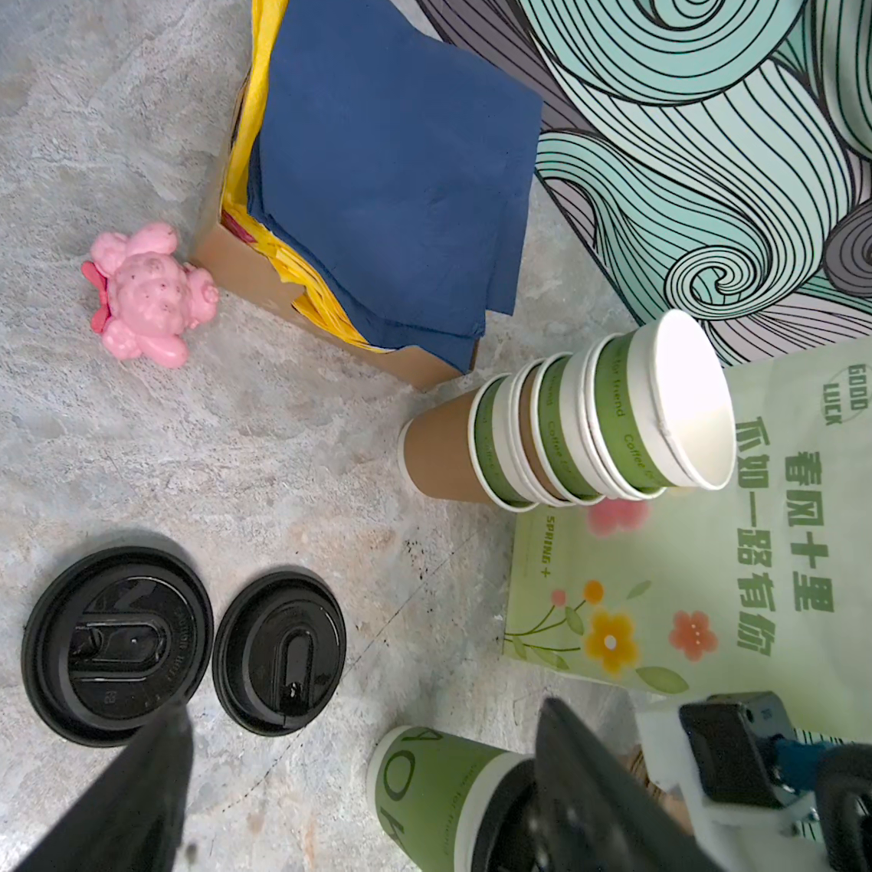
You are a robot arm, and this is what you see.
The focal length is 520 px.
Estimate the left/right move needed to align the gripper with the pink toy at column 150, row 303. I need it in cm.
Answer: Looks like 10.9 centimetres left.
Using the camera on the wrist, should the hand be nudged up or down to point right at the pink toy at column 150, row 303?
Answer: Up in the wrist-cam view.
Determine the axial distance between the fingertips and the pink toy at column 150, row 303. I need it in cm.
Answer: I'd say 21.0 centimetres.
